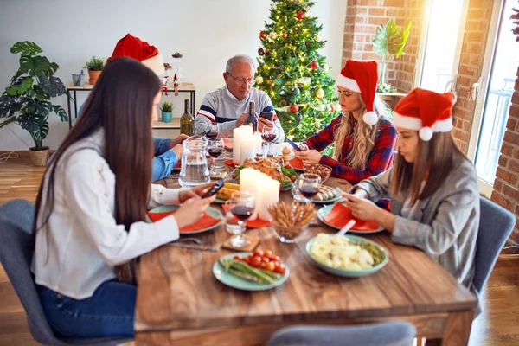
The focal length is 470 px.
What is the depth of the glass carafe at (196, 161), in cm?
195.4
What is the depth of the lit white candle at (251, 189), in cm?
166.2
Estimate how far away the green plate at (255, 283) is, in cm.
121.3
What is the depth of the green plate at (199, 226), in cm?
167.0
